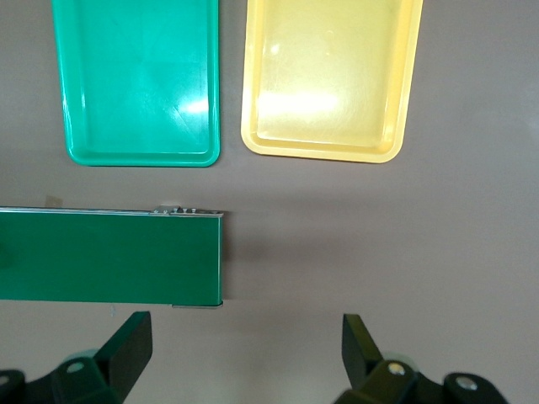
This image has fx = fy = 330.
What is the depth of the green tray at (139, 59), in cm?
52.7
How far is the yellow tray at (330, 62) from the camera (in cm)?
52.9
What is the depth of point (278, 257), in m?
0.592
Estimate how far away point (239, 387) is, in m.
0.641
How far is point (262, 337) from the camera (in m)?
0.621
